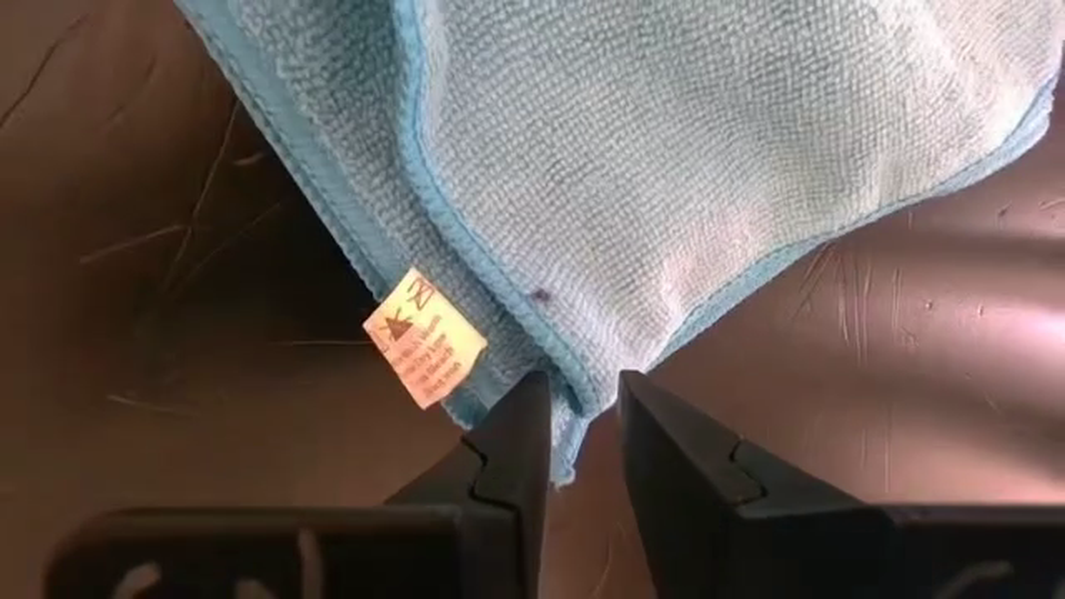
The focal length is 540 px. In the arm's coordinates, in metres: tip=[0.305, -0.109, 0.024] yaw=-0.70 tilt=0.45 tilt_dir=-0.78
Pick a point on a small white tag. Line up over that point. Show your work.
Small white tag: pixel (423, 338)
Where the gripper would land: (572, 384)
Offset right in the image ≈ -0.029 m
Offset up in the image ≈ 0.015 m
Image right, in the arm's axes = (cos(yaw), sin(yaw)) = (cos(-0.70), sin(-0.70)) = (0.765, -0.644)
Image up, in the arm's axes = (-sin(yaw), cos(yaw)) = (0.644, 0.765)
Move = offset right · image right + offset up · image up = -0.029 · (0.765, -0.644) + 0.015 · (0.644, 0.765) = (-0.013, 0.030) m
Goal = tip + move = (0.305, -0.109) + (-0.013, 0.030) = (0.292, -0.079) m
Distance to move = √((-0.013)² + 0.030²) = 0.033 m
Already lined up (within 0.02 m)? 0.033 ≥ 0.02, so no
